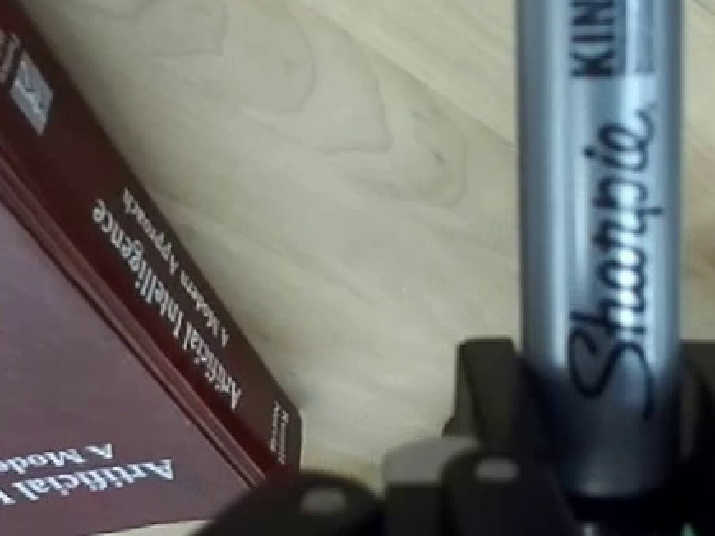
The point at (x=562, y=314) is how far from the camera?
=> 6.0 inches
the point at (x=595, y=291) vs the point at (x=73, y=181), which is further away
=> The point at (x=73, y=181)
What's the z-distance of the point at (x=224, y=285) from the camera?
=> 15.9 inches
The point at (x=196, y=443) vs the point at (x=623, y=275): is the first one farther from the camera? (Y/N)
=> Y
